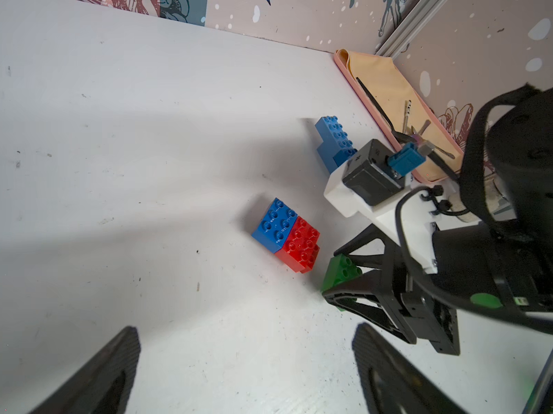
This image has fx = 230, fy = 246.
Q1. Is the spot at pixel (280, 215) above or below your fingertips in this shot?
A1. In the shot, the spot at pixel (280, 215) is above the fingertips.

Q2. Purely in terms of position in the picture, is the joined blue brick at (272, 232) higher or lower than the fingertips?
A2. The joined blue brick at (272, 232) is higher in the picture.

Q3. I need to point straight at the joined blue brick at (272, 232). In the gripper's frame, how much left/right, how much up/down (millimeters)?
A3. Move the gripper 30 mm to the right and 52 mm down.

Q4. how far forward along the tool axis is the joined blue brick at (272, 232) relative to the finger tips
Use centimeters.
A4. Roughly 14.8 cm ahead of the tips.

